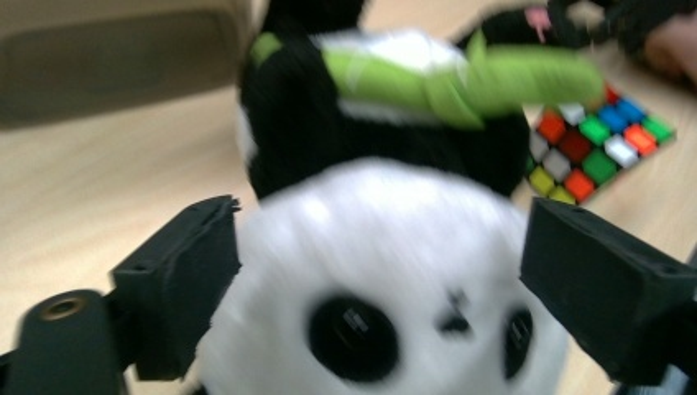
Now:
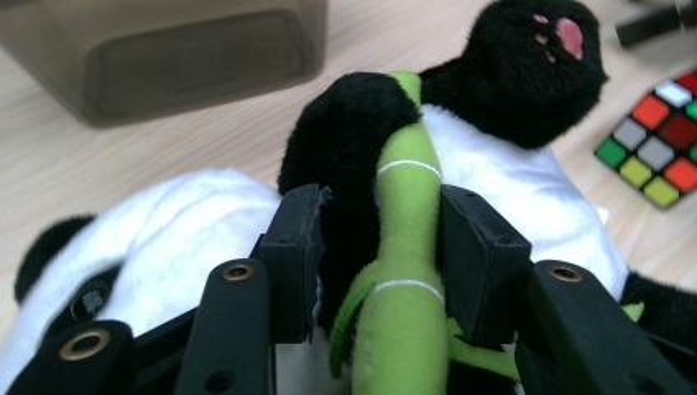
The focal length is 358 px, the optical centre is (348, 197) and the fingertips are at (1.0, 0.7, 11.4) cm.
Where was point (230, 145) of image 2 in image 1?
[148, 150]
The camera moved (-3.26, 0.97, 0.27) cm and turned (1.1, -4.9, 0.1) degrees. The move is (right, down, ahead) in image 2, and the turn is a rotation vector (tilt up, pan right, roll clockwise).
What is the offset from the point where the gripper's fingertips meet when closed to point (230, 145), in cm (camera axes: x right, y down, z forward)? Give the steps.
Same point in image 1: (148, 150)
Lens distortion: small
With the camera's turn undone = (148, 150) rotated by (-1.1, 4.9, -0.1) degrees = (187, 159)
Disparity in x = 187 - 230 = -43 px
Pixels from centre = 187 - 348 = -161 px
Depth = (focal length × move right - pixels from centre × move ahead) / disparity = (358 × (-3.26) - (-161) × 0.27) / (-43) = (-1167.08 - (-43.47)) / (-43) = -1123.61 / (-43) = 26.1 cm
Right of the camera = (x - centre x) × depth / focal length = (230 - 348) × 26.1 / 358 = -8.6 cm
Down from the camera = (y - centre y) × depth / focal length = (145 - 197) × 26.1 / 358 = -3.8 cm
Offset = (right, down, depth) - fingertips = (-8.6, -3.8, 26.1) - (1.0, 0.7, 11.4) = (-9.6, -4.5, 14.7) cm
Between the fingers? no
